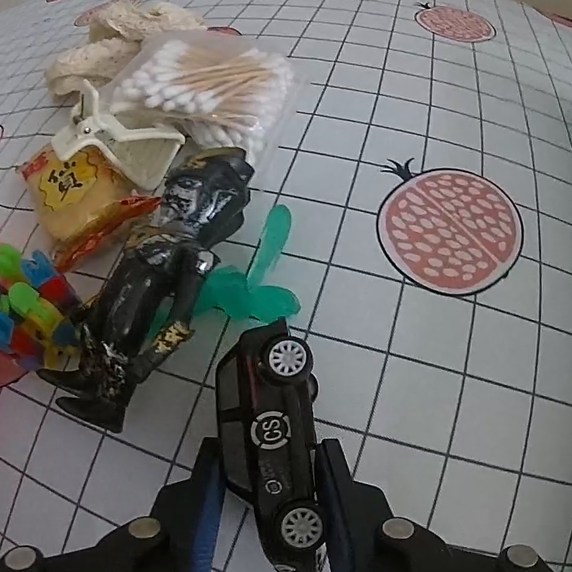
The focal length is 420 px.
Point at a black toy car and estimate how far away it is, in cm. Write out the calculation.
Pixel: (267, 387)
Edges: (222, 454), (313, 449)
Apparent size = √((313 - 222)² + (454 - 449)²) = 91 px
Real size ≈ 2.4 cm
Distance = focal length · real size / apparent size = 420 · 2.4 / 91 = 11.1 cm
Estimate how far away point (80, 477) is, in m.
0.14
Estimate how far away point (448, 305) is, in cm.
14.4
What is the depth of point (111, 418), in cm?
12.4
